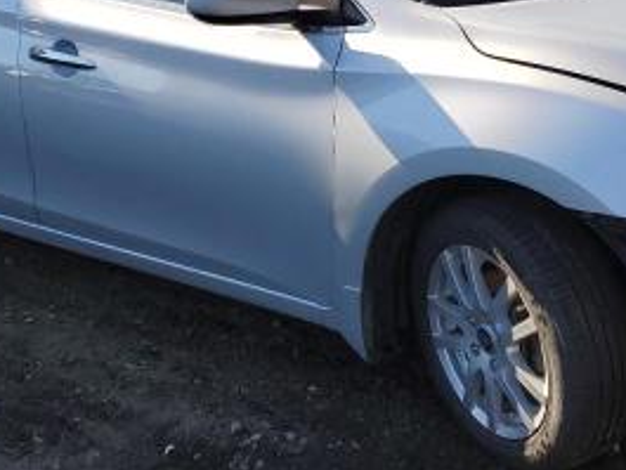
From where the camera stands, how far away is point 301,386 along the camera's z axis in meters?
3.75

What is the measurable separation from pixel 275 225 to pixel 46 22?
1040 mm

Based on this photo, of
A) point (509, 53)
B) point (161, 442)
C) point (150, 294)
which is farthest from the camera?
point (150, 294)

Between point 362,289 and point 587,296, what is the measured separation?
2.17 ft

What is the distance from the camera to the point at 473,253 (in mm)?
3073

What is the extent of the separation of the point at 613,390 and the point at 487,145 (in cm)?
63

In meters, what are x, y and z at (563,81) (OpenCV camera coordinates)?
(0.58, -0.35, 2.86)

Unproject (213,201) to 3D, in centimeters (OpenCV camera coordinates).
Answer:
(-28, -9, 355)

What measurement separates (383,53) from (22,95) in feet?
4.47

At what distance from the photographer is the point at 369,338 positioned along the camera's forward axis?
3351 mm

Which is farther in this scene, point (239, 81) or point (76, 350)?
point (76, 350)

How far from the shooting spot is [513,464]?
125 inches

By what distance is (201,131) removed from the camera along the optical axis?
350 cm

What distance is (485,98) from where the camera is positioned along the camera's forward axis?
2939 mm

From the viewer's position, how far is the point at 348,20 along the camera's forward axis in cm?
324

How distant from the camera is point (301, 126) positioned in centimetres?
328

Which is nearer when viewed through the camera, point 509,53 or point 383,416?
point 509,53

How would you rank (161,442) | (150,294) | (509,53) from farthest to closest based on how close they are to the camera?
(150,294), (161,442), (509,53)

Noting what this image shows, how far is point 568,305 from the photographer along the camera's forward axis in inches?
113

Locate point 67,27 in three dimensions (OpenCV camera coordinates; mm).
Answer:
(-737, -626, 3804)

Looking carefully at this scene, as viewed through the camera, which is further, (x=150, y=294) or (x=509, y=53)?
(x=150, y=294)

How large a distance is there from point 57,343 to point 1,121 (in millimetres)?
735

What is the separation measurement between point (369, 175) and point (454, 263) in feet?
0.99
